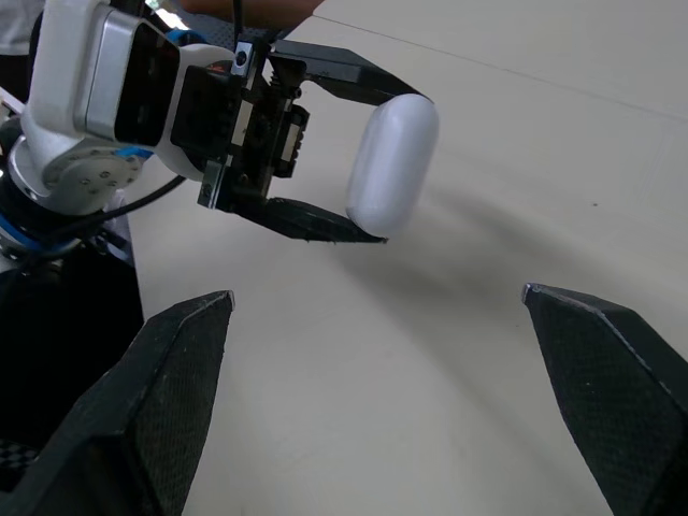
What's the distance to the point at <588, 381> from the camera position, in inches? 3.0 inches
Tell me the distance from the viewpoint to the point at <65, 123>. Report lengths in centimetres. 14.7 centimetres
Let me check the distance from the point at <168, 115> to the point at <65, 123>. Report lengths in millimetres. 39 millimetres
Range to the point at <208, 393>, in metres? 0.083 metres
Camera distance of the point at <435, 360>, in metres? 0.230 metres
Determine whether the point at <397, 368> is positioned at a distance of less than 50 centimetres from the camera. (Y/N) Y
